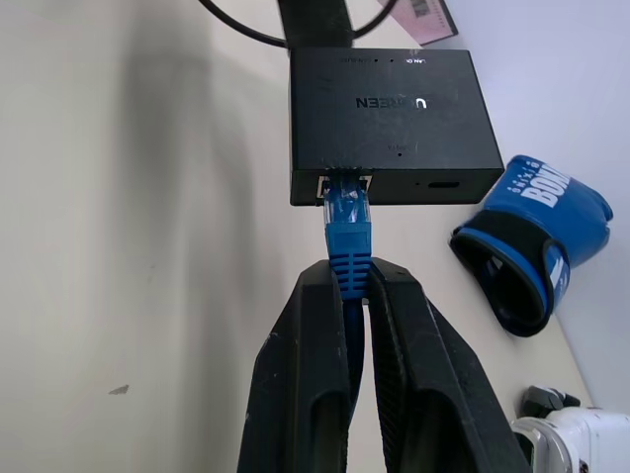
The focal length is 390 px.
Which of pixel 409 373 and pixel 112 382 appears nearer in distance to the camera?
pixel 409 373

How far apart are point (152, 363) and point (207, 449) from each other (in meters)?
0.040

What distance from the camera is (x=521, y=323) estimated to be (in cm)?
41.3

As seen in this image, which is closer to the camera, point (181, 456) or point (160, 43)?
point (181, 456)

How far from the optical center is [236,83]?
0.821ft

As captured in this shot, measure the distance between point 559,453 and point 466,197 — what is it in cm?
25.2

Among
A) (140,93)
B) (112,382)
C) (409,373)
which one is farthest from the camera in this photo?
(140,93)

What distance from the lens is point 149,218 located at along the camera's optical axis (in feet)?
0.569

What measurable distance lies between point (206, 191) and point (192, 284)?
5.3 centimetres

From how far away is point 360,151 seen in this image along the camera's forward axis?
0.103m

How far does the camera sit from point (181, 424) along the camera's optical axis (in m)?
0.147

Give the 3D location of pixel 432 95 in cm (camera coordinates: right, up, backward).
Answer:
(3.5, 4.2, -11.5)

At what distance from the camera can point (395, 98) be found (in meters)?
0.113

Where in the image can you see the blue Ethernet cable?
[346, 228]

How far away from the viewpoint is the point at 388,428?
0.229 feet

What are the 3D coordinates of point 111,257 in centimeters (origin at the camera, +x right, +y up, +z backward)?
(-8.1, -0.9, -15.4)

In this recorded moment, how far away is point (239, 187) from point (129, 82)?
3.00 inches

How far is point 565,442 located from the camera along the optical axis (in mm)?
274
